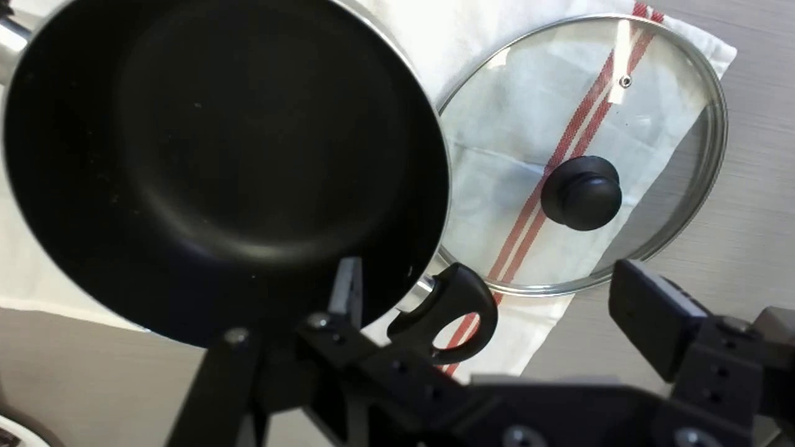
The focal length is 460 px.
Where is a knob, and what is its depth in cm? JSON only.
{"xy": [587, 195], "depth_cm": 33.5}
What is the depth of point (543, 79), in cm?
34.2
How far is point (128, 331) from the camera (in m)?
0.452
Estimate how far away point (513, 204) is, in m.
0.395
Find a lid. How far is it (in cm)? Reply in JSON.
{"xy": [546, 139], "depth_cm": 36.6}
